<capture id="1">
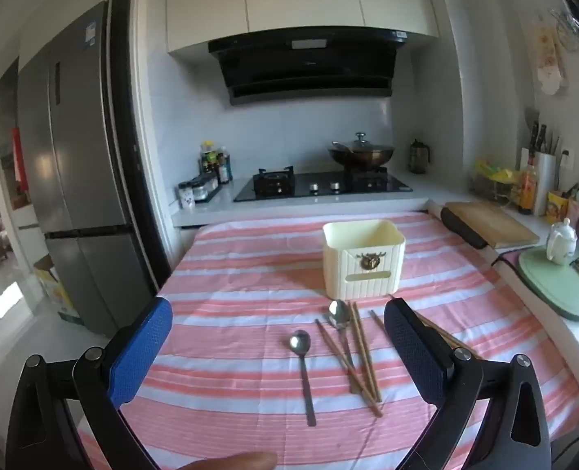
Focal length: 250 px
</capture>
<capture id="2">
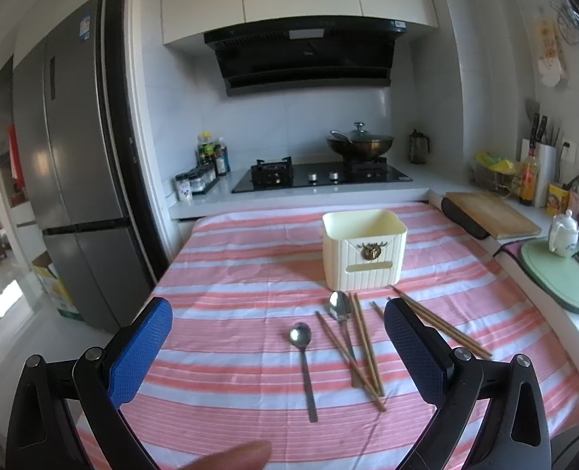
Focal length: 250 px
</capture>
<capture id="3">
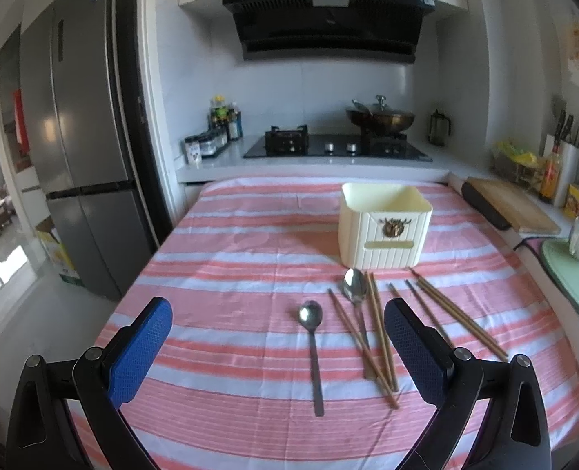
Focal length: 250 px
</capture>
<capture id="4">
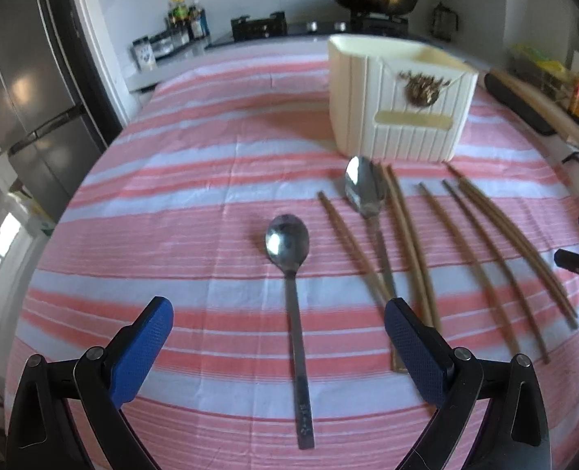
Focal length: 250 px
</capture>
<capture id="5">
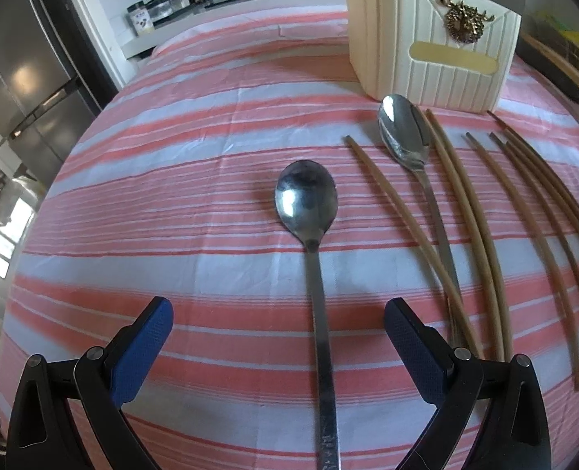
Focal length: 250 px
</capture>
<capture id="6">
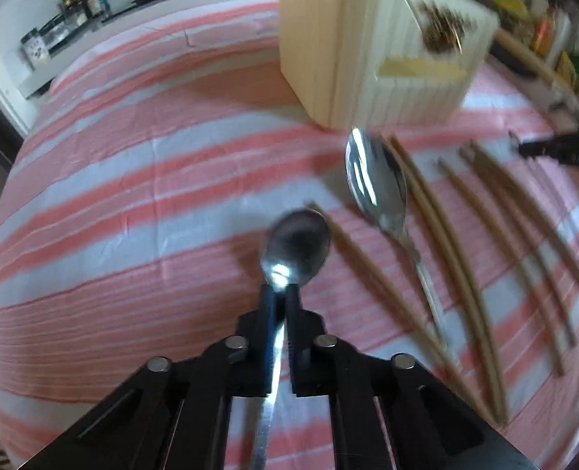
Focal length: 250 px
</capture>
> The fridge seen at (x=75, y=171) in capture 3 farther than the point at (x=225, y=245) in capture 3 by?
It's 28.6 centimetres farther away.
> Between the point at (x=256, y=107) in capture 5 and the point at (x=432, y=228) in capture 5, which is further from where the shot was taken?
The point at (x=256, y=107) in capture 5 is further away.
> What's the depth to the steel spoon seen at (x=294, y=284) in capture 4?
Close to 19.1 centimetres.
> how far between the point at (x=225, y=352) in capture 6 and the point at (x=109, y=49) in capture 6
~53.9 centimetres
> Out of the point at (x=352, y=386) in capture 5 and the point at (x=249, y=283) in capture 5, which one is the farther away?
The point at (x=249, y=283) in capture 5 is the more distant one.
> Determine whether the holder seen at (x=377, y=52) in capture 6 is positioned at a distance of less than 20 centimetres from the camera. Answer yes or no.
yes
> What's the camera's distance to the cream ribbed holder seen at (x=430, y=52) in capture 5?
Maybe 13.9 centimetres.
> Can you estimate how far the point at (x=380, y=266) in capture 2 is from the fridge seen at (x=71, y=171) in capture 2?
They're about 123.0 centimetres apart.
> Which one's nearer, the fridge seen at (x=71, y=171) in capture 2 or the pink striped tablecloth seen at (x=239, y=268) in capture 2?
Closer: the pink striped tablecloth
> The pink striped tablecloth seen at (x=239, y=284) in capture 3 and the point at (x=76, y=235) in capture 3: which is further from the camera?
It's the point at (x=76, y=235) in capture 3.
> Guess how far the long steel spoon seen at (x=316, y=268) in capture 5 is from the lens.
Its depth is about 13.1 centimetres.
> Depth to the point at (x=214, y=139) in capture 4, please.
32.1 centimetres, roughly.
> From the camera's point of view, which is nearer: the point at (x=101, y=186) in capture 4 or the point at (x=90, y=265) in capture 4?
The point at (x=90, y=265) in capture 4 is in front.
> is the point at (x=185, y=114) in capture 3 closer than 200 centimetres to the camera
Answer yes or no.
yes
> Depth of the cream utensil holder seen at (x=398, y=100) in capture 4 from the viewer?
Roughly 20.6 centimetres.
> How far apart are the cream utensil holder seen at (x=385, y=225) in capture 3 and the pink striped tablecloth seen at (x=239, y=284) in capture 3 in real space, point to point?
27.2 centimetres or so.
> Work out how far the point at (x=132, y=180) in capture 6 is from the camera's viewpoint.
Looks like 15.8 centimetres.
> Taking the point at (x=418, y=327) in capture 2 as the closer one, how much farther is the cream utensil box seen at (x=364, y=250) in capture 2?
36.6 centimetres behind.
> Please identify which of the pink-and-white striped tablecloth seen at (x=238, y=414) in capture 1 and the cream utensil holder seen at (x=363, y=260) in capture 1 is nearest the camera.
I'd say the pink-and-white striped tablecloth.
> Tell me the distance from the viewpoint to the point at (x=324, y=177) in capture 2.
Somewhere near 104.3 centimetres.
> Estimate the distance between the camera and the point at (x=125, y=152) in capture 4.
It's 34.1 centimetres away.
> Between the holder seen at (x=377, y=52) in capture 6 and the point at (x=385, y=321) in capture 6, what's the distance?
Roughly 15.2 centimetres.
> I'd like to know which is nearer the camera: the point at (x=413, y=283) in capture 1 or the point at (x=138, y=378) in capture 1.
It looks like the point at (x=138, y=378) in capture 1 is nearer.
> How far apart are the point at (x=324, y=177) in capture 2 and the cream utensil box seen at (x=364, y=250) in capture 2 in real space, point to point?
Around 65.1 centimetres.
